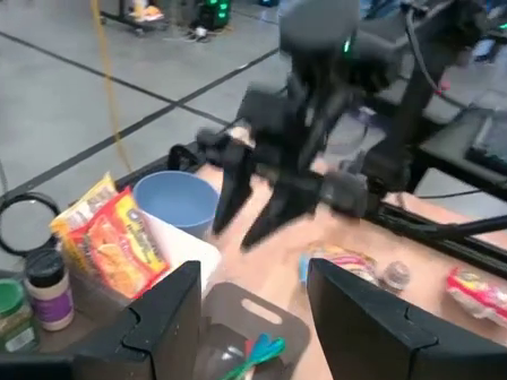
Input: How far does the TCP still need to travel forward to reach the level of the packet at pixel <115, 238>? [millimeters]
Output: Looks like 358 mm.
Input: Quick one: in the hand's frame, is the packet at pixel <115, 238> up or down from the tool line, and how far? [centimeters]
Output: It's 15.4 cm down.
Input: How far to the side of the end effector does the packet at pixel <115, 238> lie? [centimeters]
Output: 15.0 cm to the left, more or less.
